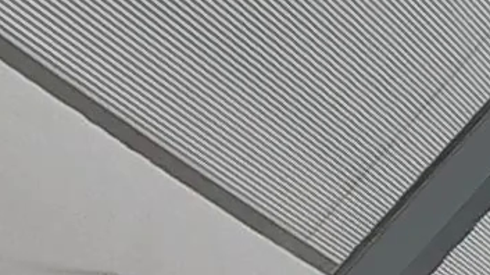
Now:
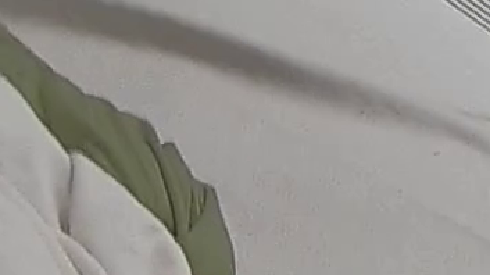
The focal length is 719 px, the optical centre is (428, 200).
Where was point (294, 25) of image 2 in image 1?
out of view
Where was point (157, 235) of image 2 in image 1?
out of view
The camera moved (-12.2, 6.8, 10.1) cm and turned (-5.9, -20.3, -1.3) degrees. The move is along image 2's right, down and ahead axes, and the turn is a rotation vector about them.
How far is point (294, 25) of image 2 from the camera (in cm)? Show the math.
Match in image 1: out of view, so can't triangulate
Depth by eye ≈ 51.7 cm
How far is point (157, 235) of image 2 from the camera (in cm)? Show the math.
Match in image 1: out of view, so can't triangulate
Depth by eye ≈ 21.5 cm
